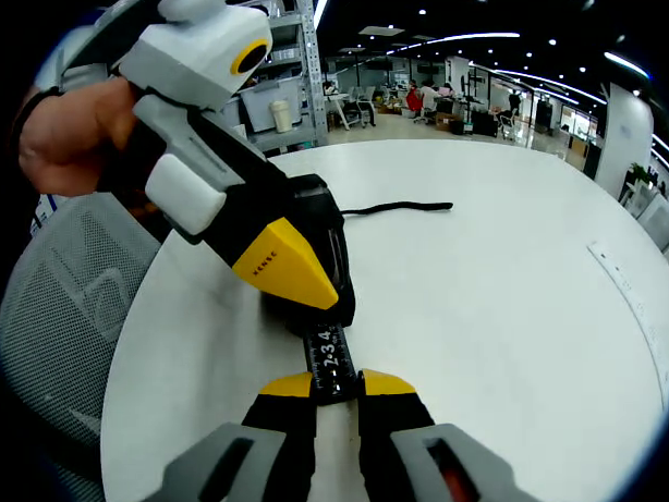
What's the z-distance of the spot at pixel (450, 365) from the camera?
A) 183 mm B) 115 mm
B
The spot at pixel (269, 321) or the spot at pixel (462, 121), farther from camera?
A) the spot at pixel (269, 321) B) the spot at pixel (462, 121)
B
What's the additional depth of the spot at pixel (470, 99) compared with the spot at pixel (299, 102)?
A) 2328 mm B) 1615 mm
A
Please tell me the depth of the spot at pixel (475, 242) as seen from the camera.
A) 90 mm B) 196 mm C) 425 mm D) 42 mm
B
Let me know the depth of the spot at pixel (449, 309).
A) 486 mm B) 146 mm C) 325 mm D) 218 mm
B
